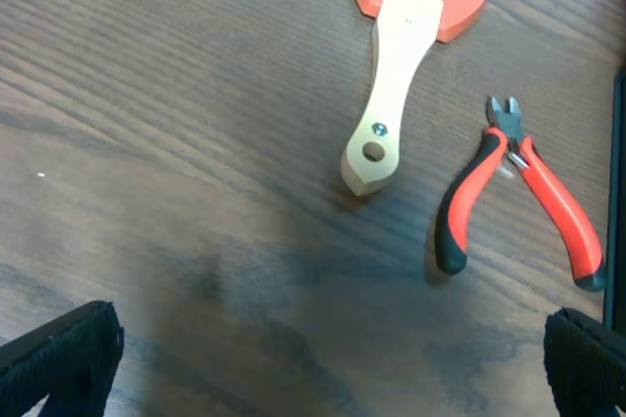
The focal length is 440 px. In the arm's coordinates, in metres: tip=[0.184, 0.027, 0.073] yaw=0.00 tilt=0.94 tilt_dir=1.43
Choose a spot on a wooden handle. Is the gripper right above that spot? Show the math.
Wooden handle: pixel (410, 11)
Going straight down, the gripper lands at: (291, 362)
Gap right in the picture ≈ 0.053 m
Gap up in the picture ≈ 0.179 m
Picture right, in the arm's axes = (cos(yaw), sin(yaw)) = (cos(0.00), sin(0.00)) = (1.000, 0.000)
Picture up, in the arm's axes = (-sin(yaw), cos(yaw)) = (0.000, 1.000)
Move = gap right · picture right + gap up · picture up = 0.053 · (1.000, 0.000) + 0.179 · (0.000, 1.000) = (0.053, 0.179) m
Target = tip + move = (0.184, 0.027) + (0.053, 0.179) = (0.237, 0.206) m
Length of the move = √(0.053² + 0.179²) = 0.187 m
Lined up (within 0.02 m)? 0.187 ≥ 0.02, so no
